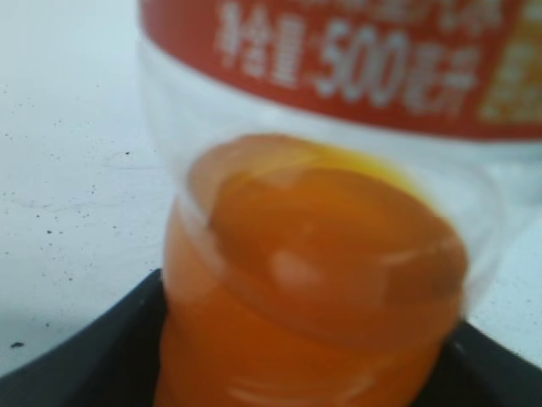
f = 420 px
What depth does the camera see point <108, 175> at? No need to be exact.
It's 8 inches away.
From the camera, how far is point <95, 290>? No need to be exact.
Its depth is about 6 inches.
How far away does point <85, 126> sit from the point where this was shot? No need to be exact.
It's 10 inches away.
